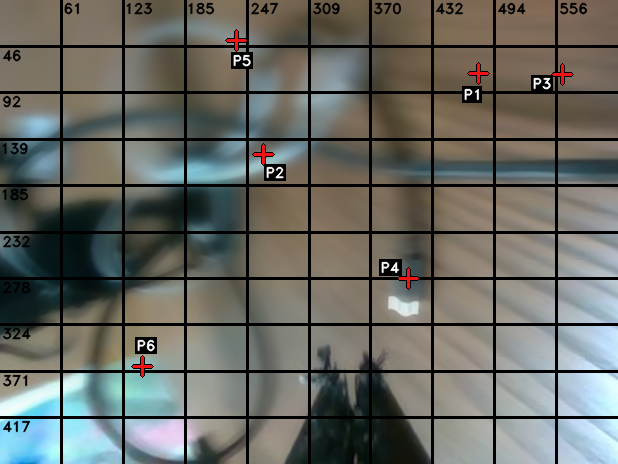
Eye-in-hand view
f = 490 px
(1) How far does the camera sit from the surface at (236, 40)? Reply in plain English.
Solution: The picture puts the surface at (236, 40) at a depth of 25.0 cm.
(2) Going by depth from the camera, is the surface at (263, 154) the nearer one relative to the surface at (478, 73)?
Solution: No.
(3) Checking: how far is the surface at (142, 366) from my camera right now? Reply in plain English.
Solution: From the viewpoint of this photo, the surface at (142, 366) is 104.5 cm away.
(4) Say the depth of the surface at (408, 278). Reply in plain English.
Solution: Along the camera's viewing axis, the surface at (408, 278) is 18.2 cm out.
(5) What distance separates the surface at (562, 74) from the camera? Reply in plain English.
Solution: From the lens, the surface at (562, 74) is about 11.0 cm away.
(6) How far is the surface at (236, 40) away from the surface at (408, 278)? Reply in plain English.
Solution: The estimated distance from the surface at (408, 278) to the surface at (236, 40) is 15.2 cm.
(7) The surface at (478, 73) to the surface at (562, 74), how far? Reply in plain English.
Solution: distance from the surface at (478, 73) to the surface at (562, 74) is roughly 2.5 cm
